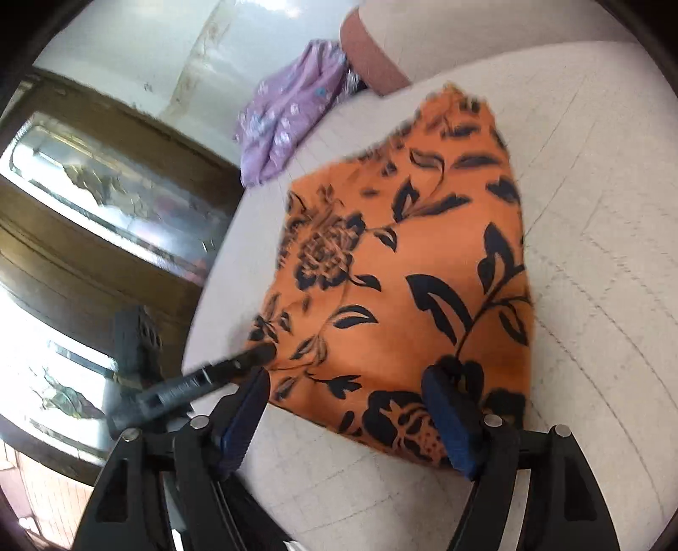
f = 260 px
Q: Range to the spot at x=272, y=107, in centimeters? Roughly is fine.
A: 54 cm.
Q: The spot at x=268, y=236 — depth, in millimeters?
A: 457 mm.
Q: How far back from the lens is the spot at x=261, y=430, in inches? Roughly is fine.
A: 10 in.
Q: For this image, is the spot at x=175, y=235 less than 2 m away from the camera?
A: Yes.
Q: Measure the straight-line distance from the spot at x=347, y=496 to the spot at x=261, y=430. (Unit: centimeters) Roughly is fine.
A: 14 cm.
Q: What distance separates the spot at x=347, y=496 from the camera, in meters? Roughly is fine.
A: 0.15 m.
